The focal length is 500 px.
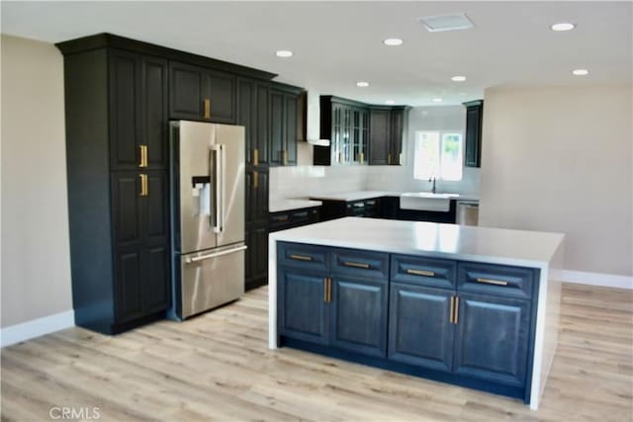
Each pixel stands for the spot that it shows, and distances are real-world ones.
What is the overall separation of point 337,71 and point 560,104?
284cm

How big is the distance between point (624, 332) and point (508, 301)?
210 centimetres

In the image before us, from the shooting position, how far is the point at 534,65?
15.3 ft

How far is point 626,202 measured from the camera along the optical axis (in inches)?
229

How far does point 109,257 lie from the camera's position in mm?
3922

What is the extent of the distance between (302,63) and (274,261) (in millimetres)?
2071

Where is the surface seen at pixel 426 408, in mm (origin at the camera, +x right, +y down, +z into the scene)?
(644, 1156, 2902)

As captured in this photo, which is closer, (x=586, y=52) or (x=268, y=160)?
(x=586, y=52)

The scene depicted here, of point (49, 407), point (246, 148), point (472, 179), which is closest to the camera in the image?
point (49, 407)

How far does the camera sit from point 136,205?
4062mm

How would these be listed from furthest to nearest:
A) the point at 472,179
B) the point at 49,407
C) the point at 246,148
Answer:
the point at 472,179 > the point at 246,148 > the point at 49,407

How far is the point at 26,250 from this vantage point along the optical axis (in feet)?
12.8

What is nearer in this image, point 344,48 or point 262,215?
point 344,48

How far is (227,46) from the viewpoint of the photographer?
13.4ft

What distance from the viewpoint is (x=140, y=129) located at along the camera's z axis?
4.04m

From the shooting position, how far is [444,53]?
4.19m

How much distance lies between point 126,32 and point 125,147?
0.87 metres

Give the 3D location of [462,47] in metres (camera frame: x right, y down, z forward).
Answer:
(1.16, -1.30, 3.96)

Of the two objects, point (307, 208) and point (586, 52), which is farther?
point (307, 208)

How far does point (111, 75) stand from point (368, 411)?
3027mm

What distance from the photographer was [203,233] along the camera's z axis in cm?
448

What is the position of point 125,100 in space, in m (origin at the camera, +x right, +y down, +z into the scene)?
(-1.51, -0.87, 3.91)

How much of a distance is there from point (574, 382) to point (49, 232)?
406cm
